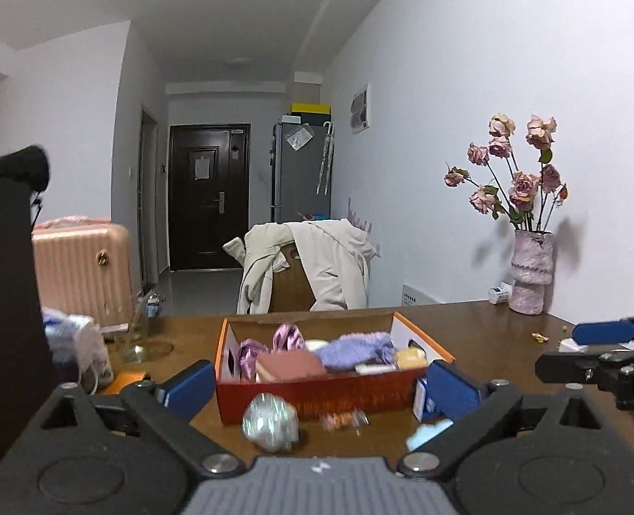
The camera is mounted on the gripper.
the orange box at pixel (323, 393) further from lens than the crumpled silvery ball at pixel (271, 422) yes
I'm trying to figure out if the lilac knitted pouch at pixel (353, 344) or the point at (521, 316) is closer to the camera. Which? the lilac knitted pouch at pixel (353, 344)
What's the camera depth reading for the point at (312, 309)? Roughly is fine. Don't use digits. one hundred thirty-five centimetres
Is the point at (101, 387) farther from the camera than the point at (325, 164), or is it the other way around? the point at (325, 164)
